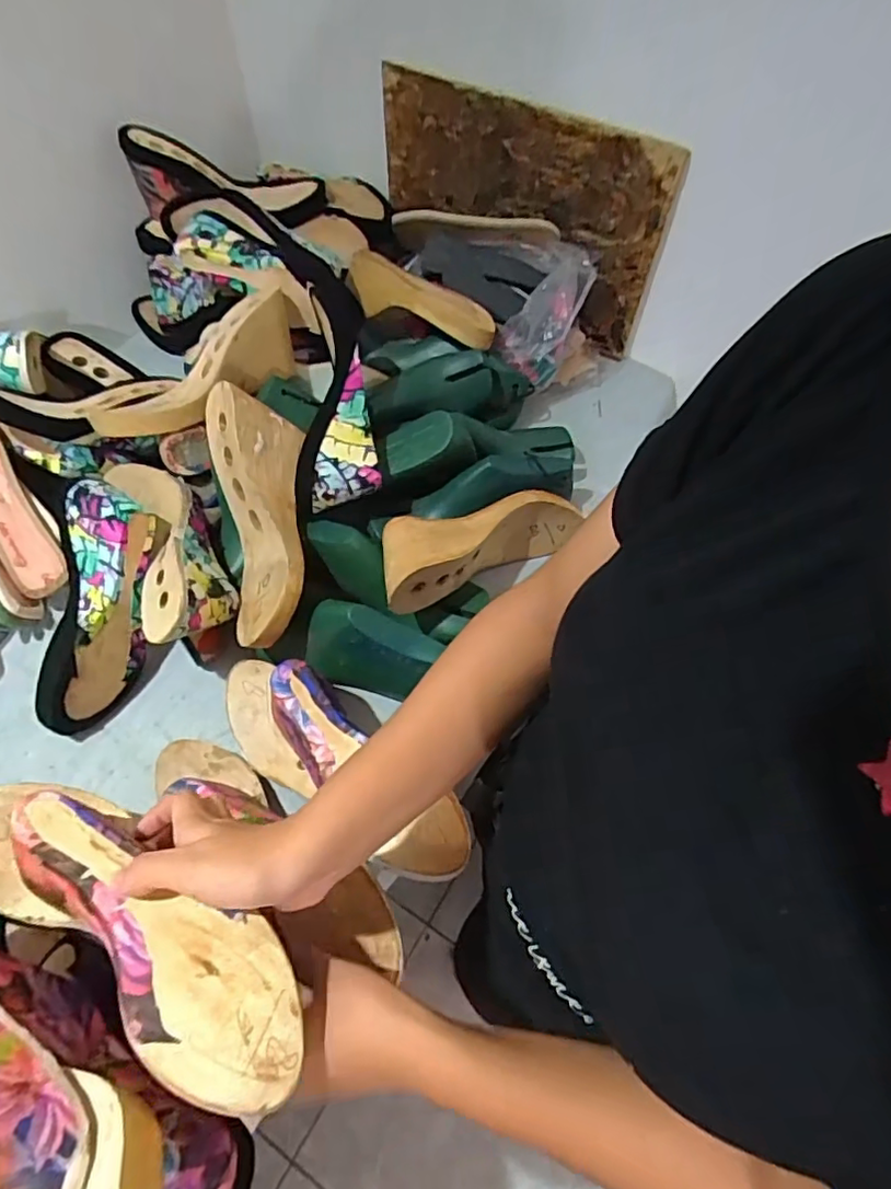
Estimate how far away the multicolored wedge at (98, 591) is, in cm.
58.0
